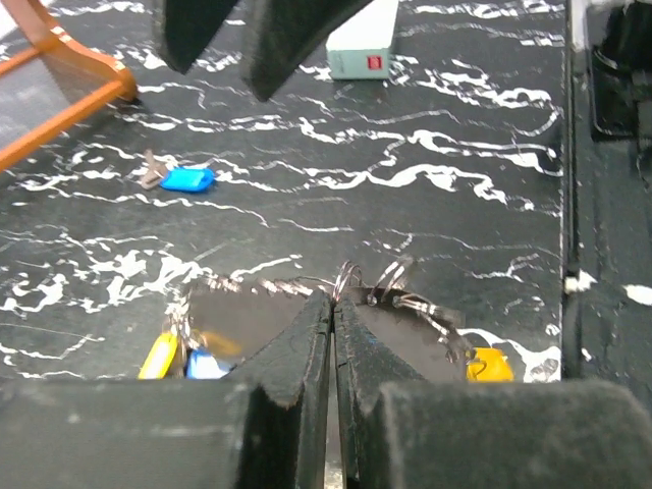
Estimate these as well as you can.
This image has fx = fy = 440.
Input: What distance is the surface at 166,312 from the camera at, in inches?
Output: Roughly 11 inches.
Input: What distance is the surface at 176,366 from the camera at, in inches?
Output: Roughly 9 inches.
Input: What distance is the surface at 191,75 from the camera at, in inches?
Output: Roughly 18 inches.
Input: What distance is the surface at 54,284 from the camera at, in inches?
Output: Roughly 12 inches.
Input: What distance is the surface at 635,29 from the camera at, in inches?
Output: Roughly 13 inches.
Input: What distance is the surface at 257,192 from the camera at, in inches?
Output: Roughly 13 inches.
